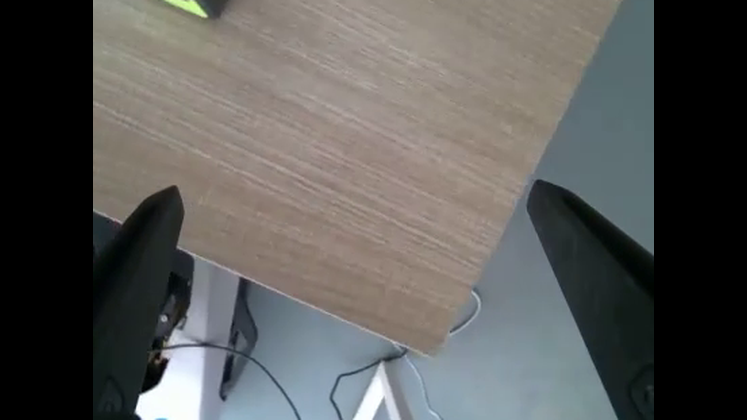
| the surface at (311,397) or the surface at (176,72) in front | the surface at (176,72) |
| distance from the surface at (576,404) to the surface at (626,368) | 1.216 metres |
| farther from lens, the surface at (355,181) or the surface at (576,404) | the surface at (576,404) |
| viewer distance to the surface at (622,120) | 1.033 metres |
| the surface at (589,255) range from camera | 0.104 metres |
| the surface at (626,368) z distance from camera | 0.093 metres |
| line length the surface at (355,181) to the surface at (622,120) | 0.941 metres |
